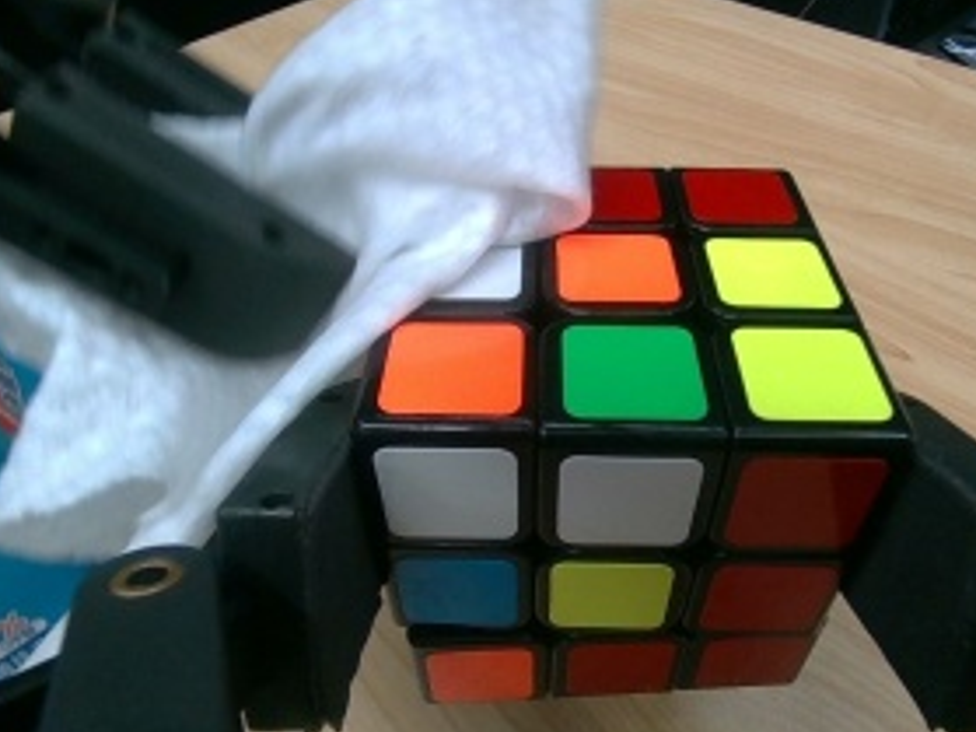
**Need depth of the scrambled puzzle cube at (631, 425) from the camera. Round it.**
It's about 7 cm away.

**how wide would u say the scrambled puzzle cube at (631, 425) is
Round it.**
The scrambled puzzle cube at (631, 425): about 5 cm.

